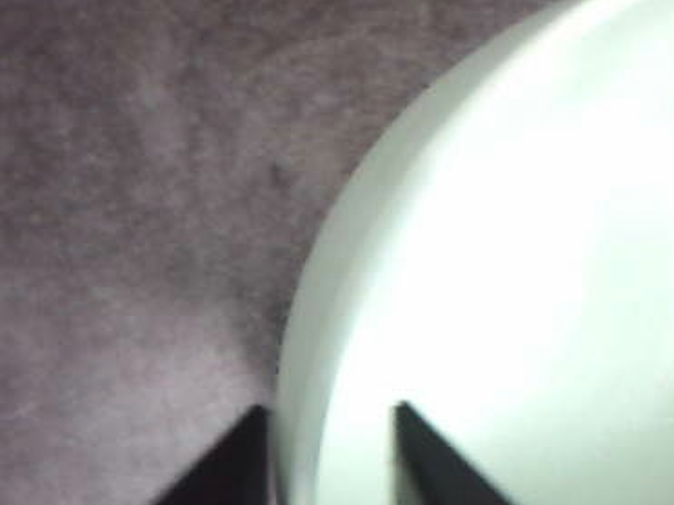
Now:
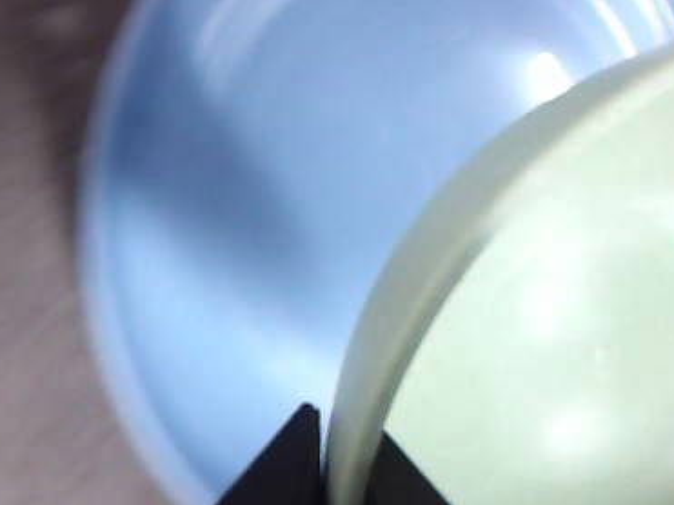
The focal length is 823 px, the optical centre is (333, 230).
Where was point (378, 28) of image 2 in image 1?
out of view
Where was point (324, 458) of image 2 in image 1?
on the gripper
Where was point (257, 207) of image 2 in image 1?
out of view
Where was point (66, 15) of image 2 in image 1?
out of view
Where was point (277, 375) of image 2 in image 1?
out of view
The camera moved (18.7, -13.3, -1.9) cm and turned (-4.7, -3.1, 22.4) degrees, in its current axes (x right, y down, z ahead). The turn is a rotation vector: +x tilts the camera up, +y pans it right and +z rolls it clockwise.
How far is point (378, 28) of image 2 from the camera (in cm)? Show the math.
Match in image 1: out of view, so can't triangulate
Estimated depth ≈ 21.0 cm
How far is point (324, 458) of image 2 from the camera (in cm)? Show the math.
Match in image 1: it moves with the camera, so can't triangulate
Estimated depth ≈ 10.6 cm
